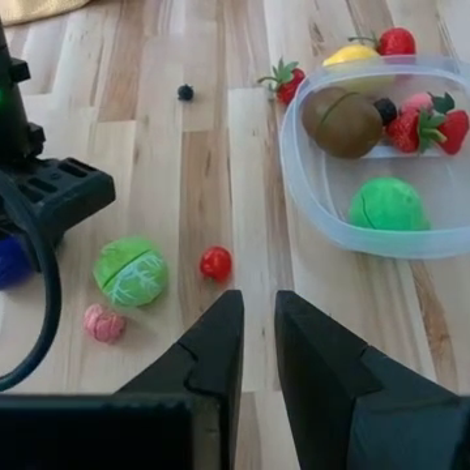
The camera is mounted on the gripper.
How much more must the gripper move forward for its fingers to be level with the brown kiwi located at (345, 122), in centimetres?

24.8 centimetres

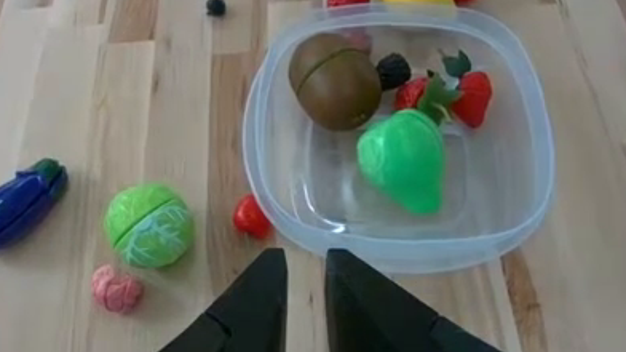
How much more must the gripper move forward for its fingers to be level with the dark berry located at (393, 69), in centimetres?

25.6 centimetres

